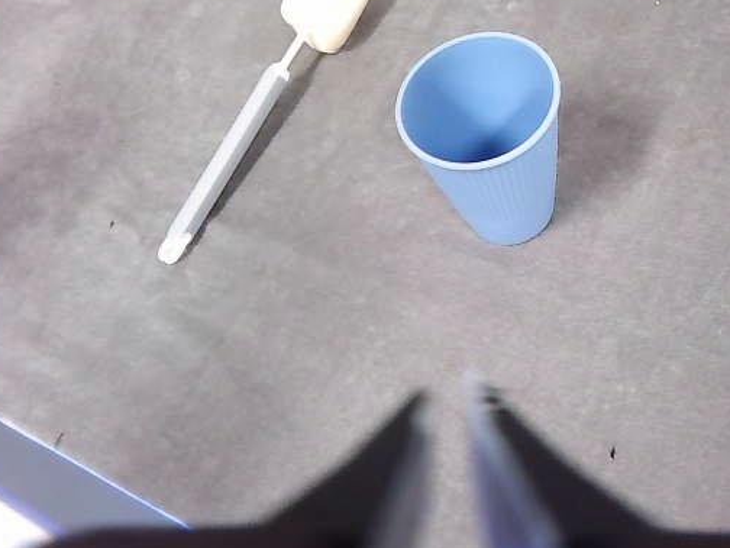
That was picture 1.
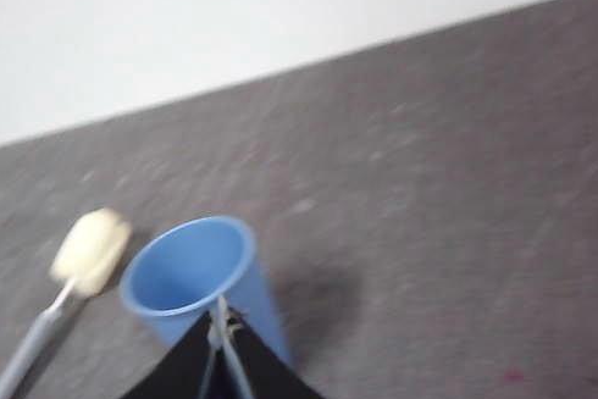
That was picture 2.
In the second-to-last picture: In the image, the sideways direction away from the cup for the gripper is left.
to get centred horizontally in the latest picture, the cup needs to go right.
